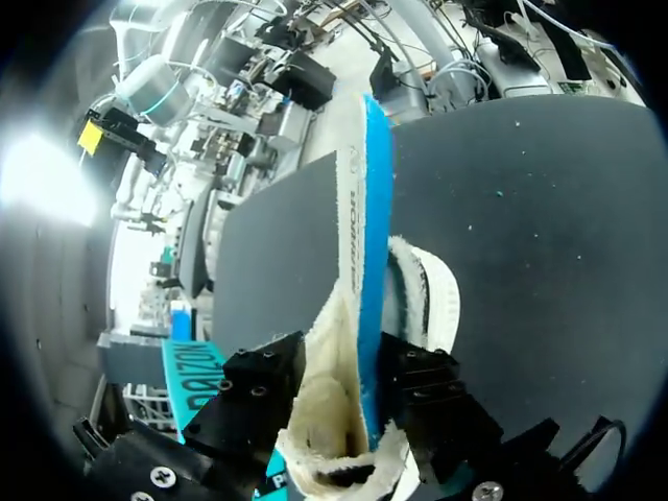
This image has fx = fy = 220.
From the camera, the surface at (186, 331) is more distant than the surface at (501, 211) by 0.946m.
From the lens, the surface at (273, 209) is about 0.351m away.
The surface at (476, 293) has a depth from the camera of 0.127m.
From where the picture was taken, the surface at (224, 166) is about 2.804m away.
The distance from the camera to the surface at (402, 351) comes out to 0.089m.
